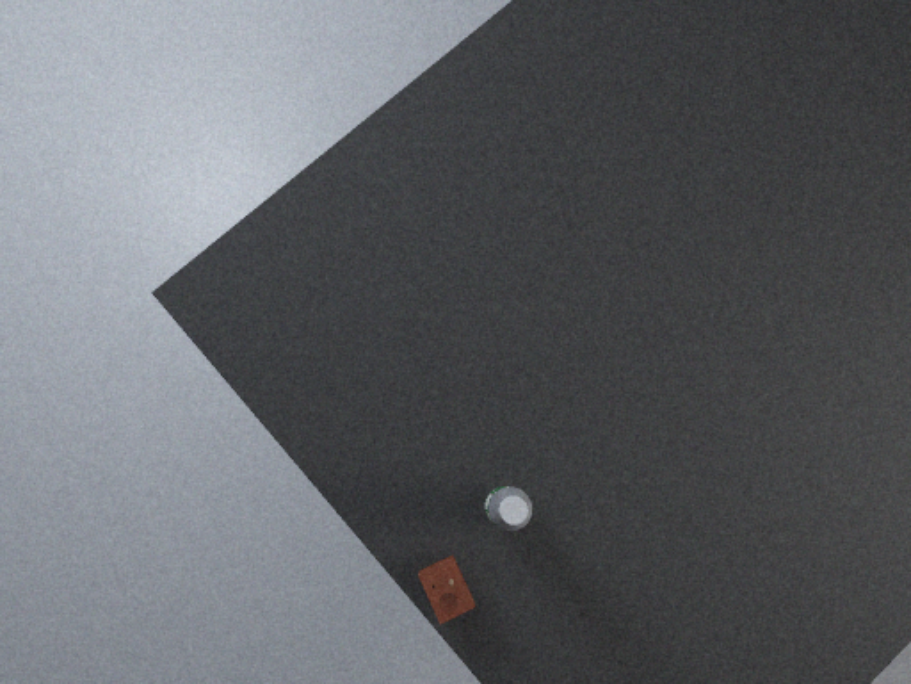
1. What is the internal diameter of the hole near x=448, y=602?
2 cm
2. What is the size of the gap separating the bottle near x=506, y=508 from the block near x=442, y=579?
6 cm
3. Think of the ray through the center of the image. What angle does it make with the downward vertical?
10 degrees
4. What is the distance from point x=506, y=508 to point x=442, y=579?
15 cm
